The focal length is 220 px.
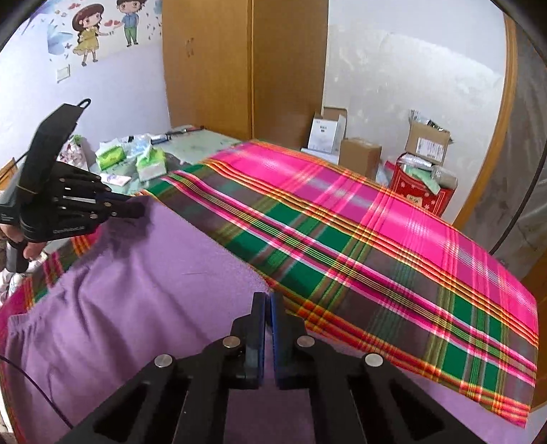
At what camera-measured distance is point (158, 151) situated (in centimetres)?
66.9

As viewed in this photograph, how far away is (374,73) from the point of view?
854 mm

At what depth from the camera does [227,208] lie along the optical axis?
30.9 centimetres

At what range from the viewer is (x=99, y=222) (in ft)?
0.546

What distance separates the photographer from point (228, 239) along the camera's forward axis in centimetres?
26.5

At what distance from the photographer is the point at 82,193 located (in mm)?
176

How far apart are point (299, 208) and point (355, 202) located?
9.7 centimetres

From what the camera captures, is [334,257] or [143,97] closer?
[334,257]

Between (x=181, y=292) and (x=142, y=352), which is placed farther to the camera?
(x=181, y=292)

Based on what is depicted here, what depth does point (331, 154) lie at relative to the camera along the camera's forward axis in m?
1.108

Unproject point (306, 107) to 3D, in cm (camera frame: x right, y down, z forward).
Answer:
(18.5, -63.4, 108.2)

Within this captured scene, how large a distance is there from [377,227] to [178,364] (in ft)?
0.974

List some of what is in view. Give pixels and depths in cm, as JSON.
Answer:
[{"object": "plaid cloth", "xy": [377, 239], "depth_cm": 27.3}, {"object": "purple garment", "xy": [145, 293], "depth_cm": 17.7}]

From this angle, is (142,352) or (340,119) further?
(340,119)

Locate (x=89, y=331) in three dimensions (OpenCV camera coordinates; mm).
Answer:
(-178, 101, 136)

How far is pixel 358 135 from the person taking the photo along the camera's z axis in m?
1.108

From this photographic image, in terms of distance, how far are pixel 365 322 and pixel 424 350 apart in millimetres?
79

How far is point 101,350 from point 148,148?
27.16 inches
